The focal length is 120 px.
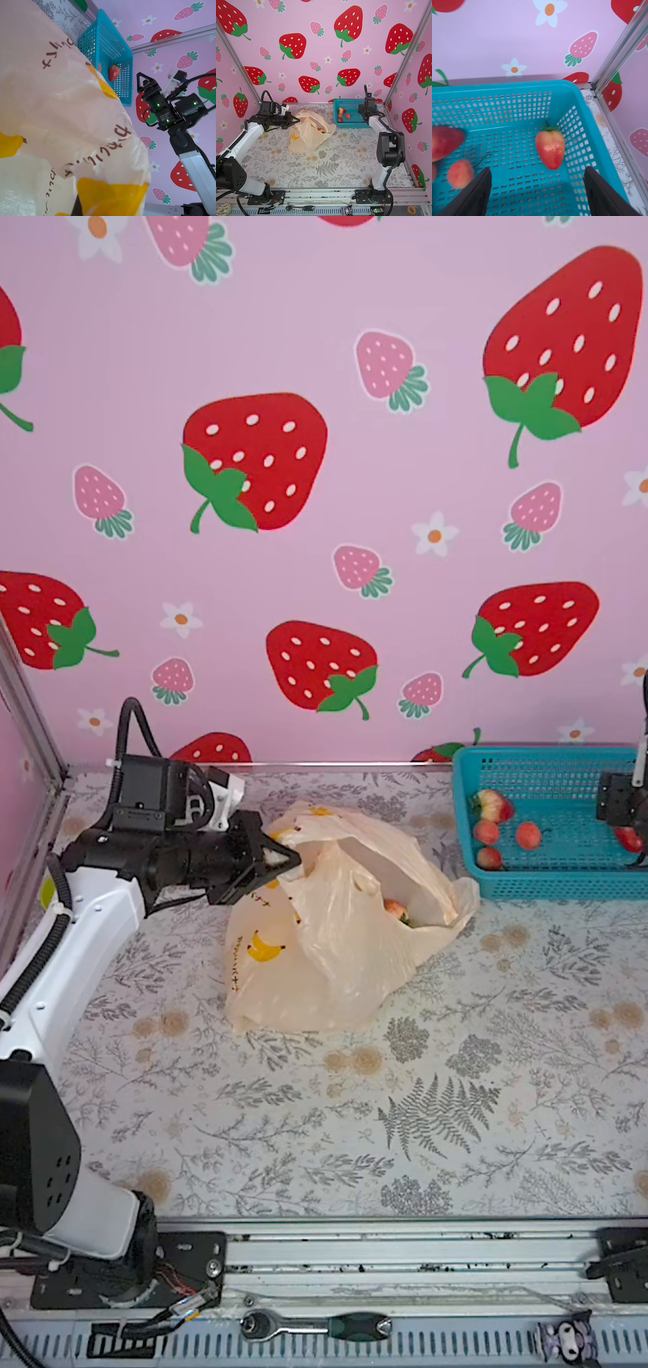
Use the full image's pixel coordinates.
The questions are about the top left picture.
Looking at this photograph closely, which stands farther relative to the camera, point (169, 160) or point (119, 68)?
point (169, 160)

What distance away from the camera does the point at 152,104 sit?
462 mm

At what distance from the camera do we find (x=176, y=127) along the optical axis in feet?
1.373

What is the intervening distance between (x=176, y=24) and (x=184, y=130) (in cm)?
48.7

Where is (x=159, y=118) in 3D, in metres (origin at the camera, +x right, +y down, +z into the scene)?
(0.172, 0.035, 0.445)

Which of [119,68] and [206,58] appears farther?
[206,58]

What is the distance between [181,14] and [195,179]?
591 millimetres

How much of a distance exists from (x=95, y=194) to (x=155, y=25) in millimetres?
726

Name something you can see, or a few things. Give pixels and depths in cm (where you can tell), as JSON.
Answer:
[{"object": "blue mesh basket", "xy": [109, 43]}, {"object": "floral bench", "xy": [63, 13], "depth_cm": 36.9}, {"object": "strawberry-print wall", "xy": [201, 46], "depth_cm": 69.8}, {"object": "red strawberry", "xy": [114, 73], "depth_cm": 62.7}, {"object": "plastic bag", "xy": [33, 112]}]

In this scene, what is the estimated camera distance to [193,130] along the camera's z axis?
698 millimetres

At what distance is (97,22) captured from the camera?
1.182ft

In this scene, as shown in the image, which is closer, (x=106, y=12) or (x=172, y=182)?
(x=106, y=12)

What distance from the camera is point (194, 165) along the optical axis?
0.395m

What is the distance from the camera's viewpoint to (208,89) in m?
0.680

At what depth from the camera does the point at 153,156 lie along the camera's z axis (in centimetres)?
77.4

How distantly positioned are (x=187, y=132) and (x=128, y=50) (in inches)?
16.34

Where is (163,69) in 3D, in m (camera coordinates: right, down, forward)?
(0.313, -0.206, 0.766)

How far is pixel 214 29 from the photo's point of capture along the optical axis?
66.2 cm
